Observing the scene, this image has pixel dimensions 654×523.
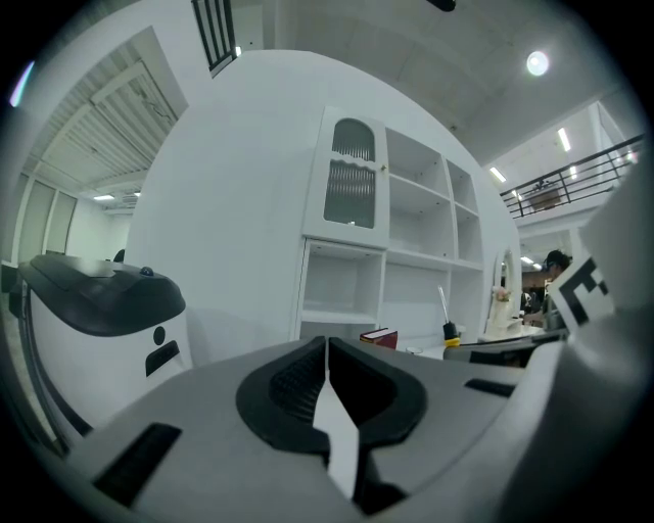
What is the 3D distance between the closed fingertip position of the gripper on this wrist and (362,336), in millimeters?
390

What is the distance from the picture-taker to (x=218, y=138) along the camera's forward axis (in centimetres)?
72.5

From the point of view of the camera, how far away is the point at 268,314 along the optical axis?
69.9 centimetres

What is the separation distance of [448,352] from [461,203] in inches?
44.44

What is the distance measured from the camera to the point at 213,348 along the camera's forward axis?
24.92 inches

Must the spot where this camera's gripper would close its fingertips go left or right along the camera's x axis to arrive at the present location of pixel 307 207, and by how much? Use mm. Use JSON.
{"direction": "left", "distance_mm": 67}

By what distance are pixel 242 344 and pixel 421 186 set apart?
1.155m

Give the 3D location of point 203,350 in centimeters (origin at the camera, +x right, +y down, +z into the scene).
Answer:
(-64.0, 47.6, 62.2)

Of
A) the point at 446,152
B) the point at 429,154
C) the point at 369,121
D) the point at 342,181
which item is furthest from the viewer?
the point at 446,152

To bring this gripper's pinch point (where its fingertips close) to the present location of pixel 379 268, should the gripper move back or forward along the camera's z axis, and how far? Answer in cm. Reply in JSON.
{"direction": "forward", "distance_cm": 43.3}

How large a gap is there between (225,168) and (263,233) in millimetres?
484

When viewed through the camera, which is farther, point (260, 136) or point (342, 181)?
point (260, 136)

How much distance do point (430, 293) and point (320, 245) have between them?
80.9 cm

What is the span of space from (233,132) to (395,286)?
140.4cm

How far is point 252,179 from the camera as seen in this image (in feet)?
2.445

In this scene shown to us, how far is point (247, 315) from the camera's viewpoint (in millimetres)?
683

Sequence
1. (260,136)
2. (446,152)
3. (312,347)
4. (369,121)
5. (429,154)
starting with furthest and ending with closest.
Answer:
(446,152)
(260,136)
(429,154)
(369,121)
(312,347)

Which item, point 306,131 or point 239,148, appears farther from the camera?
point 306,131

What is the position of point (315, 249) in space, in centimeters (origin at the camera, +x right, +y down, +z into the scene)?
(-3.9, -4.4, 59.5)

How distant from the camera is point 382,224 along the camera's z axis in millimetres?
529

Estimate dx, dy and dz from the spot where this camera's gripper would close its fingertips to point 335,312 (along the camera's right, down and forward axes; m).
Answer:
(0.033, 0.149, 0.482)

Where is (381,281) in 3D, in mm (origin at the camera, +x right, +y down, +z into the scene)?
(199, 72, 525)

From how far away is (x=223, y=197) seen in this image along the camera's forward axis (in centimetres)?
71.1

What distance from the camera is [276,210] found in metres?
0.753

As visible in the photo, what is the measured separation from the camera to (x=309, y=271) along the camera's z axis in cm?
73.3

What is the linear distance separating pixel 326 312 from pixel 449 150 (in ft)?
5.765

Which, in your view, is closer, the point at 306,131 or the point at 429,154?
the point at 429,154
